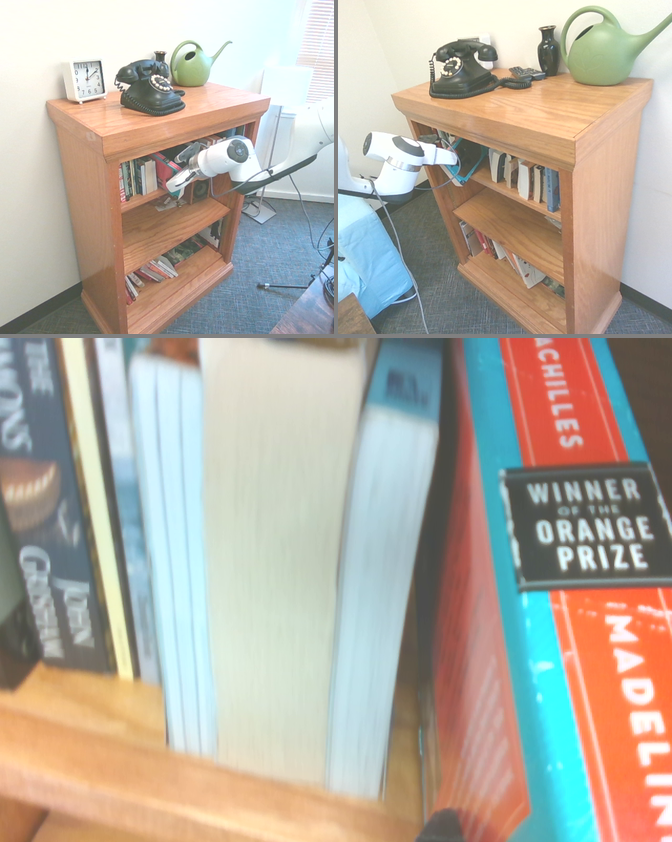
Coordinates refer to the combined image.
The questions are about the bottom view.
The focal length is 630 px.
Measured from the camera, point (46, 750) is 18.5 cm away.
